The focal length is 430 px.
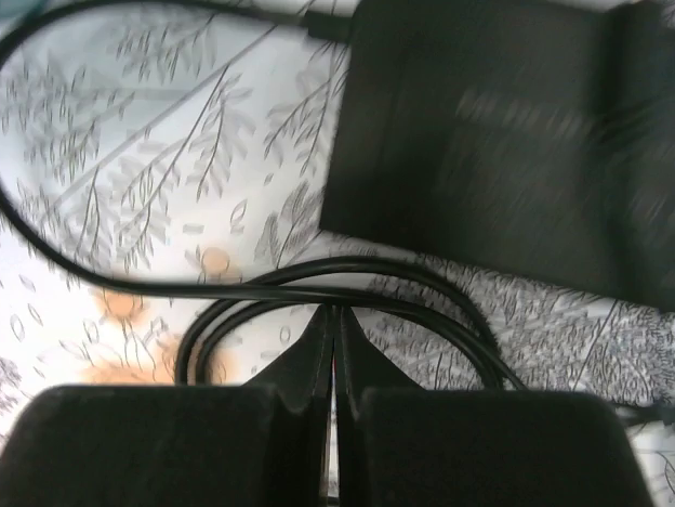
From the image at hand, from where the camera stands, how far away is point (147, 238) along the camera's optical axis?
0.15 metres

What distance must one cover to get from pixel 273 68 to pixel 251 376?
0.12 m

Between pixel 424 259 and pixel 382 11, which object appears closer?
pixel 382 11

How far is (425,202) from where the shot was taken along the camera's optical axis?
0.433 feet

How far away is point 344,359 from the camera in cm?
9.4

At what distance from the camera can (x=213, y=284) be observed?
15.5 centimetres

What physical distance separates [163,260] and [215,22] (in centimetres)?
8.1

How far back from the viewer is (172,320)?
0.544 feet

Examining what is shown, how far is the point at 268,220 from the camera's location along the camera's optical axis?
0.467ft

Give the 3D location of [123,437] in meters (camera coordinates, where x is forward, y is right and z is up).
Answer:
(0.031, -0.016, -0.014)

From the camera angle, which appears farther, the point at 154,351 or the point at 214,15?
the point at 154,351

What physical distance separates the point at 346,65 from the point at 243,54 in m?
0.03

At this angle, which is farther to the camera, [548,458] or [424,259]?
[424,259]

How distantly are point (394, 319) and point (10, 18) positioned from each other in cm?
15.1

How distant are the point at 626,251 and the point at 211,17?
141 millimetres

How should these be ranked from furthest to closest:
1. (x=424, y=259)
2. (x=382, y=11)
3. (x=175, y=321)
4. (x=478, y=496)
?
(x=175, y=321)
(x=424, y=259)
(x=382, y=11)
(x=478, y=496)

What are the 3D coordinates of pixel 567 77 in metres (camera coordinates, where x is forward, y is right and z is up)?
(0.113, 0.061, 0.047)

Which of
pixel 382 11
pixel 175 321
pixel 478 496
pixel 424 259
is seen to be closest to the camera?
pixel 478 496

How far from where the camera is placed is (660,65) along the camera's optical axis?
109mm

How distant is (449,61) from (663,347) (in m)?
0.12

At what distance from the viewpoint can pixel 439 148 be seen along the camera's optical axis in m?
0.12

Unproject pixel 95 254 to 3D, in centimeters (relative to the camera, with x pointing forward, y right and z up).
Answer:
(15.7, -9.0, 0.0)

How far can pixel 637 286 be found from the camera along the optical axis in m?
0.14
